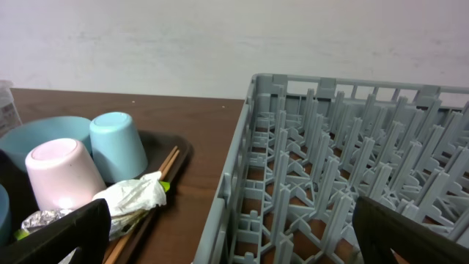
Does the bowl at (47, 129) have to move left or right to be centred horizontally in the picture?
right
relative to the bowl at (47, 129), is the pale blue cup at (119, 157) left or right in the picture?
right
